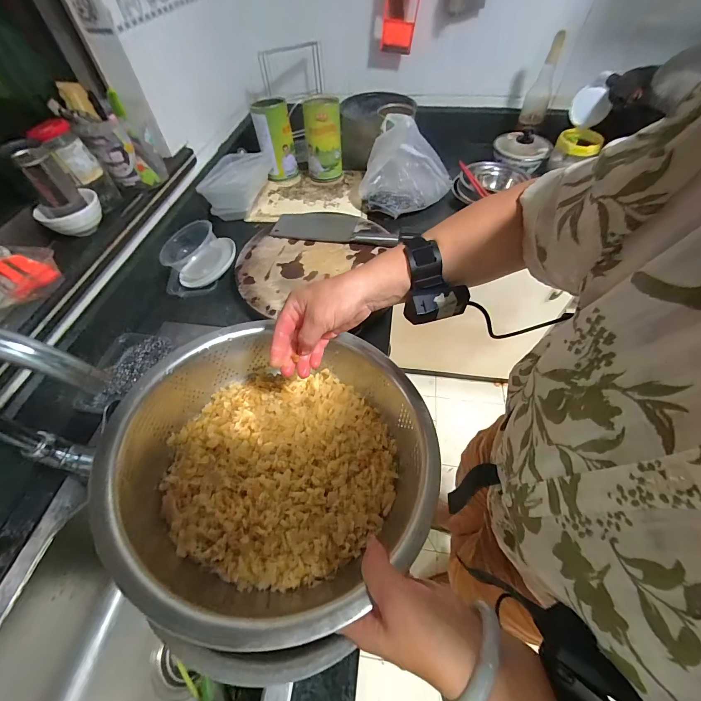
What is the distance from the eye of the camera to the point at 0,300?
45.8 cm

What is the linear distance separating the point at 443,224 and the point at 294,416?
0.293 metres

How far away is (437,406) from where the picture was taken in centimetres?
147.1

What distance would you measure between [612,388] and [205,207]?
95.8cm

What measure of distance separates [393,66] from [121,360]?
1.255 meters

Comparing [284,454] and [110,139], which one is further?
[110,139]

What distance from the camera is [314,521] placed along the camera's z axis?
1.101 feet

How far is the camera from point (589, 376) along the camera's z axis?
0.224m

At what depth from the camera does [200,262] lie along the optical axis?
0.753 meters

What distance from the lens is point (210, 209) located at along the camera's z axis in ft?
2.871

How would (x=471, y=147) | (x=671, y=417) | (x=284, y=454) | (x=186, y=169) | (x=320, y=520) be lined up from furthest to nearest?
(x=471, y=147) > (x=186, y=169) > (x=284, y=454) > (x=320, y=520) > (x=671, y=417)

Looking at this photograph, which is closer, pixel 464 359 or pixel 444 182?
pixel 444 182

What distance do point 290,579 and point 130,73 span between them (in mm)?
893

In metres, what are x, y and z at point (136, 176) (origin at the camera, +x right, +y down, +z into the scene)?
(-0.436, -0.353, 0.656)

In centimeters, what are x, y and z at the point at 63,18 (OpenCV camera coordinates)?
(-50.2, -58.1, 56.4)

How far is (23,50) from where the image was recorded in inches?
20.82

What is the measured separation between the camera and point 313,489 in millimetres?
356

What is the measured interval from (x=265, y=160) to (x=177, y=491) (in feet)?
3.014

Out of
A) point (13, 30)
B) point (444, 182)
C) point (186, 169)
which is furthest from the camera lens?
point (444, 182)

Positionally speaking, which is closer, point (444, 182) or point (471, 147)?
point (444, 182)

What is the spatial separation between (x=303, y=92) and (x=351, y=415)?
122.5cm

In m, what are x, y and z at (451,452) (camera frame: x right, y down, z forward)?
(0.412, 0.419, 1.322)

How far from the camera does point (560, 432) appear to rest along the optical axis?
0.238 metres
